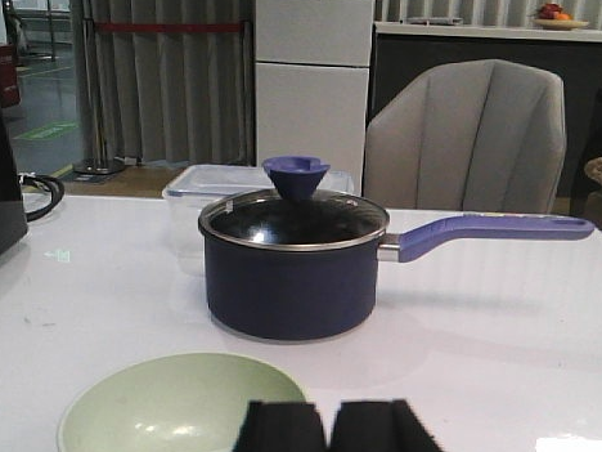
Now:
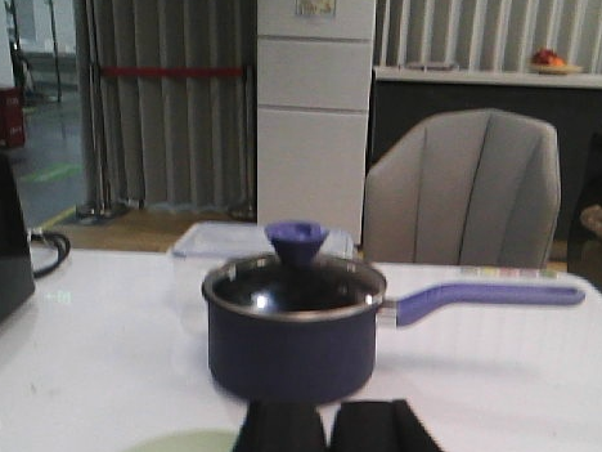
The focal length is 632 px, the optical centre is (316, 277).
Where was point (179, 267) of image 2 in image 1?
[176, 208]
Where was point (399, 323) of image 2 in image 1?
[401, 259]
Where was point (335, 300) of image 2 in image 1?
[335, 233]
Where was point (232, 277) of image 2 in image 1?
[229, 211]
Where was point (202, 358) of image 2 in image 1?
[200, 295]
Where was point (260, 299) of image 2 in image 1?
[258, 232]
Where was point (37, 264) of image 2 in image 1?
[30, 207]
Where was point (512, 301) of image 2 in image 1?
[518, 233]
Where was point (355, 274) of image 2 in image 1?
[357, 209]
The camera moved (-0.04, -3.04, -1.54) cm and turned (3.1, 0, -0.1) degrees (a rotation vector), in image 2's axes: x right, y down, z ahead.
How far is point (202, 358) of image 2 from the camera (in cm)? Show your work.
In image 1: (200, 295)
Lens distortion: small
With the camera's turn undone = (200, 295) rotated by (-3.1, 0, 0.1) degrees = (200, 329)
Shift in y = 329 - 358 = -29 px
Pixels from centre = 329 - 277 = 52 px
Depth = (focal length * move down - pixels from centre * move ahead) / shift = (632 * (-3.04) - 52 * (-1.54)) / (-29) = (-1921.28 - (-80.08)) / (-29) = -1841.2 / (-29) = 63.5 cm
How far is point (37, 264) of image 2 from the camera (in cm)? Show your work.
In image 1: (30, 207)
Lens distortion: small
With the camera's turn undone = (30, 207) rotated by (-3.1, 0, 0.1) degrees = (31, 241)
Shift in y = 241 - 264 = -23 px
Pixels from centre = 241 - 277 = -36 px
Depth = (focal length * move down - pixels from centre * move ahead) / shift = (632 * (-3.04) - (-36) * (-1.54)) / (-23) = (-1921.28 - 55.44) / (-23) = -1976.72 / (-23) = 85.9 cm
